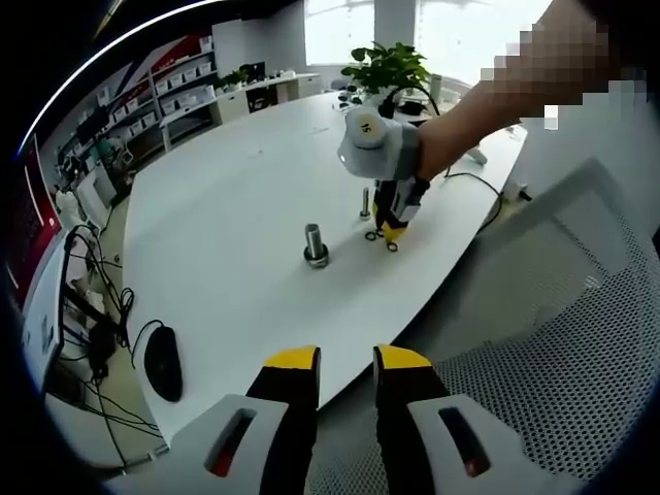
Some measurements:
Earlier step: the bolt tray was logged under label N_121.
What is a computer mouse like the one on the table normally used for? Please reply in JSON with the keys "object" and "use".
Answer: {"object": "computer mouse", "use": "moving a pointer and clicking on a computer screen"}
Let me know the depth of the potted plant near (387, 67).
Answer: 69.5cm
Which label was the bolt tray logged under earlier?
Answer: N_121
What distance separates the point near (227, 206) from the camera?
Answer: 41.1cm
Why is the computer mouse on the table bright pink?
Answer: It isn't pink; it's black.
Distance from camera to point (180, 295): does it exceed 10cm? Yes or no?
Answer: Yes
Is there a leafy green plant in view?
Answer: Yes, there is.
